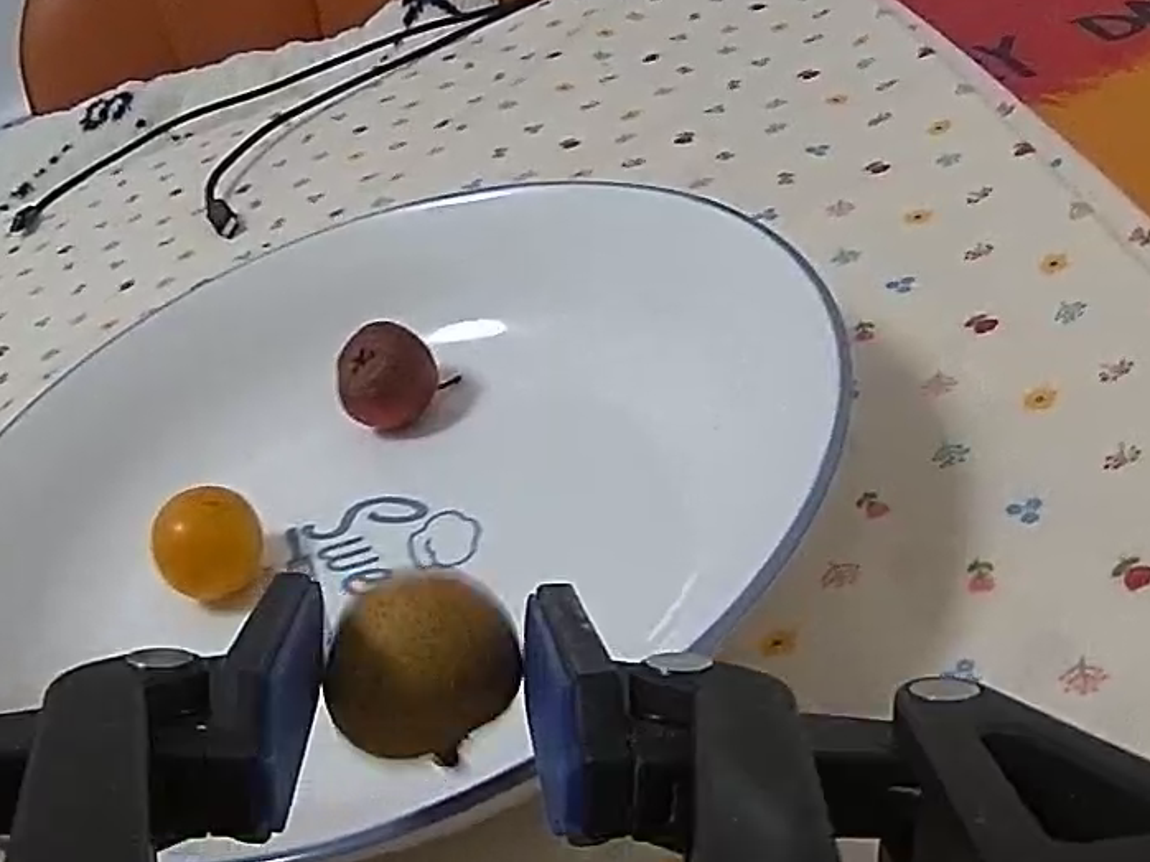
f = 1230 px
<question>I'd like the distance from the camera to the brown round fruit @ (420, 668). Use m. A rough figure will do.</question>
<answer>0.12m</answer>
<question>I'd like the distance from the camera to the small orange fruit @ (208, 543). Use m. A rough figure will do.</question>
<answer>0.25m</answer>
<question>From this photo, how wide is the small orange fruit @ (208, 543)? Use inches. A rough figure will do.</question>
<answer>1in</answer>
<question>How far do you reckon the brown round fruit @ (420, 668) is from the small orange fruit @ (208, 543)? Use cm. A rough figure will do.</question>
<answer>14cm</answer>
